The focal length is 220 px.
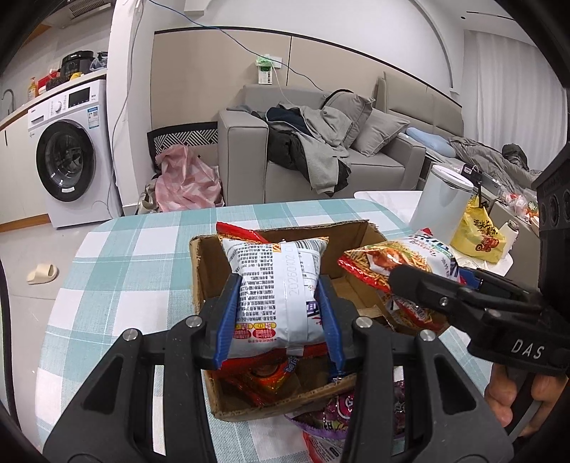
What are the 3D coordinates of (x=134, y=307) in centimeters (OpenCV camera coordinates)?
(-20.1, 11.9, 24.0)

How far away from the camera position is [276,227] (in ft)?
1.436

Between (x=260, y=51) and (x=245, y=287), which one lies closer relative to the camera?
(x=245, y=287)

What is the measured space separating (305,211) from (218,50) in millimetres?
1535

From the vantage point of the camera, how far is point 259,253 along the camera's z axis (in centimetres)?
13.0

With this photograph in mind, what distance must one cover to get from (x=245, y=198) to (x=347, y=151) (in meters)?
0.694

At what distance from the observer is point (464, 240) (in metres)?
0.539

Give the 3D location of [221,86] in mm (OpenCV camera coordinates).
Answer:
(-442, -1035, 1391)

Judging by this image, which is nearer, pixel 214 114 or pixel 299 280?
pixel 299 280

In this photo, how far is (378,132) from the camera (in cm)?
133.2

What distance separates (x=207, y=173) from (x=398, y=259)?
1576 mm

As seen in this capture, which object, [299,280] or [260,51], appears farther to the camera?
[260,51]

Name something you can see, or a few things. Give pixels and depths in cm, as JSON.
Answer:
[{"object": "open cardboard box", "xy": [210, 271], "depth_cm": 22.8}, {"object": "checked table", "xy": [118, 271], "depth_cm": 28.6}, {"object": "white snack bag", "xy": [278, 289], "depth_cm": 11.4}]

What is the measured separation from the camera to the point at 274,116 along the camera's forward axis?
1.217m

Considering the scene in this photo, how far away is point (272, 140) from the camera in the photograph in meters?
1.000

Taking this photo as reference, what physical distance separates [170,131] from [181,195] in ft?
1.876

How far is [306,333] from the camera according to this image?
4.12 inches

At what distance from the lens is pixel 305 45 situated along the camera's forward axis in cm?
135.0
